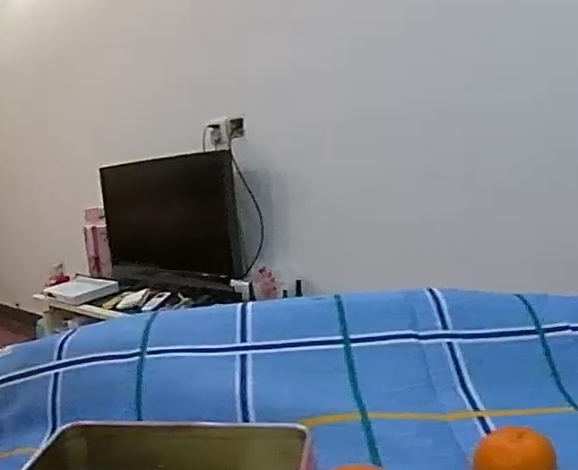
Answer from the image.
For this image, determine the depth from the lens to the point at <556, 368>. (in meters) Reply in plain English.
Depth: 0.37 metres.
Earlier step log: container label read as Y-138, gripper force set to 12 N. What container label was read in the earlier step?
The container label was read as Y-138.
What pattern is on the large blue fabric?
A plaid of crossing stripes
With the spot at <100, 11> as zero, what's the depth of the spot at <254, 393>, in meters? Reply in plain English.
Something like -2.03 metres.
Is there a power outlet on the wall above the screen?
Yes, there is.
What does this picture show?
It shows a room with a blue checked cloth in the foreground, orange fruit and a metal-rimmed container at the bottom edge, and a dark screen on a cluttered table against a pale wall.
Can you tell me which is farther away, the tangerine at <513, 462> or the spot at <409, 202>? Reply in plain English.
The spot at <409, 202>, I'd say.
